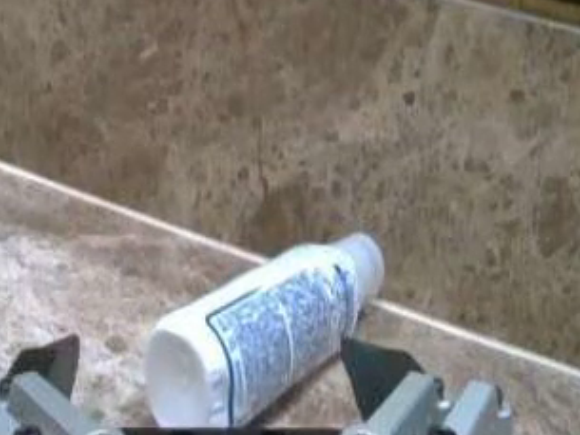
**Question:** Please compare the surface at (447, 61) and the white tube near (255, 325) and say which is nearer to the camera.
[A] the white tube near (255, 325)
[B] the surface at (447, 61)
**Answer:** [A]

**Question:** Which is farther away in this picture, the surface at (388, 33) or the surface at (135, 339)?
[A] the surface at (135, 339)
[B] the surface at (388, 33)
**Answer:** [B]

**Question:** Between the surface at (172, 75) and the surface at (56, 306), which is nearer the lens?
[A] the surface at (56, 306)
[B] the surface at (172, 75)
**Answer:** [A]

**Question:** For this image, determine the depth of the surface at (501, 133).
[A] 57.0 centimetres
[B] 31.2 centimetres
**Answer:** [B]

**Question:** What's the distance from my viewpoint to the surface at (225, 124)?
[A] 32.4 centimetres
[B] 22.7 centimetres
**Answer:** [A]

